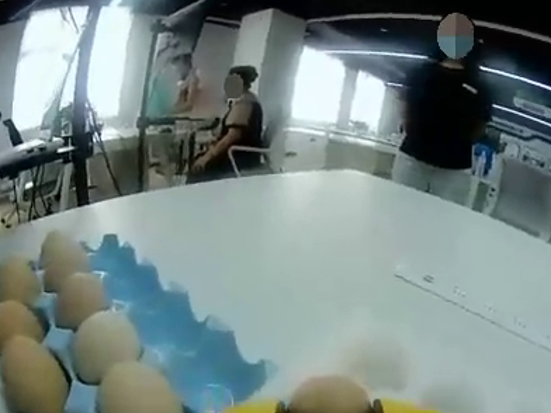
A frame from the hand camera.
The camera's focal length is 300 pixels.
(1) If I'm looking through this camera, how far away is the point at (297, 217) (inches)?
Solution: I'd say 18.3 inches.
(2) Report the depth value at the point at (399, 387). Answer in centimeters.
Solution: It's about 12.6 centimeters away.
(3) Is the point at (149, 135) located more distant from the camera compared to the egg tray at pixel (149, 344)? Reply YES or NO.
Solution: YES
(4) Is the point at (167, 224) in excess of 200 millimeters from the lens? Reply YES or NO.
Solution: YES
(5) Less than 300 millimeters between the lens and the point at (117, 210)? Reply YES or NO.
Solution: NO
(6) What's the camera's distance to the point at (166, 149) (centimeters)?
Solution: Estimated at 203.9 centimeters.
